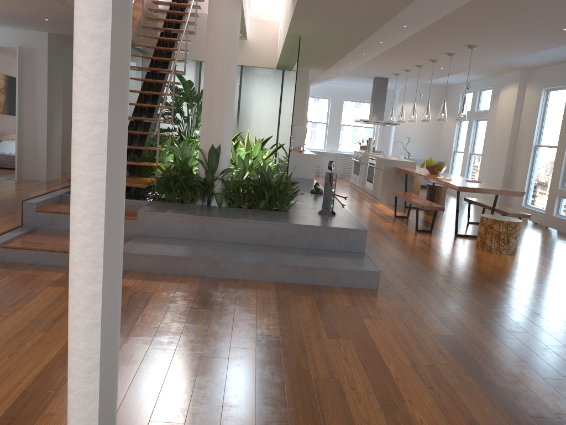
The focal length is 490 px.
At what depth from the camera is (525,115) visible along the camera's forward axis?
9219 mm

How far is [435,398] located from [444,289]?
1.92 meters

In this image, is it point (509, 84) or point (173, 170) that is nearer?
point (173, 170)

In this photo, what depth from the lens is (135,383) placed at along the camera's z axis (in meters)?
2.26

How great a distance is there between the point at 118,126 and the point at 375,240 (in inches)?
199

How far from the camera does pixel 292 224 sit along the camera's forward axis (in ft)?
14.7

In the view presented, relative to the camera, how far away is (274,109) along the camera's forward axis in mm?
9175

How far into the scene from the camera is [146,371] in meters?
2.37

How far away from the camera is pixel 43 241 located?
3.99m

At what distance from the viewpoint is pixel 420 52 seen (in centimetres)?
737

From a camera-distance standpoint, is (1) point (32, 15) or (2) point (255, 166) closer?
(2) point (255, 166)

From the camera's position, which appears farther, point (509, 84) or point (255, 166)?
point (509, 84)

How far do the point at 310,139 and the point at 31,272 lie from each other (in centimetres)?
1082

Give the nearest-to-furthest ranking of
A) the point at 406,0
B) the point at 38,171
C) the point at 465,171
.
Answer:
1. the point at 406,0
2. the point at 38,171
3. the point at 465,171

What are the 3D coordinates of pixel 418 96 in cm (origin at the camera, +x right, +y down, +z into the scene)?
(343, -293, 1241)

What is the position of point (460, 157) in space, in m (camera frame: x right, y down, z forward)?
(4.40, -1.37, 12.19)

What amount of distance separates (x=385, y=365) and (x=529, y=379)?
2.58 ft

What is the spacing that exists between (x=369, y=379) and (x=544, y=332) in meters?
1.63

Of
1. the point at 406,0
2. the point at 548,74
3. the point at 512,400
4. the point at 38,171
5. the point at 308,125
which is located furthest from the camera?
the point at 308,125

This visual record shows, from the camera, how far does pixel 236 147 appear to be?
5.96 meters

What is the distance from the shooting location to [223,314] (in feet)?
10.4

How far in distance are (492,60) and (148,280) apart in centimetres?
631

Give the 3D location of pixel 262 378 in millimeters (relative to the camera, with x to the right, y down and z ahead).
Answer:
(-99, 816, 2415)
